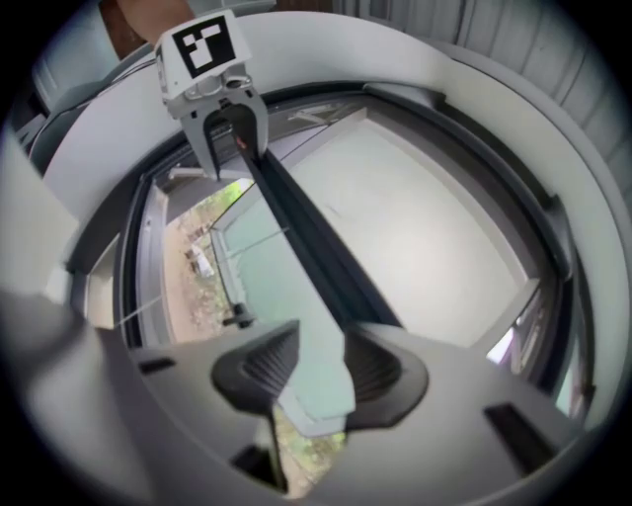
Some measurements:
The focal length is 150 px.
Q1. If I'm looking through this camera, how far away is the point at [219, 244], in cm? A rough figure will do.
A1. Roughly 51 centimeters.

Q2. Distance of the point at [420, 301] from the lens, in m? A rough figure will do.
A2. Roughly 0.29 meters.

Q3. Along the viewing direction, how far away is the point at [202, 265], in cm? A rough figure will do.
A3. Its depth is about 154 centimeters.

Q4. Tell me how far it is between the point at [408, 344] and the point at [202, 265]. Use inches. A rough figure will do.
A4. roughly 82 inches

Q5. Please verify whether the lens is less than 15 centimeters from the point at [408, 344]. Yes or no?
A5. yes

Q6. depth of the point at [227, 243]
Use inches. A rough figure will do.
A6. 21 inches.

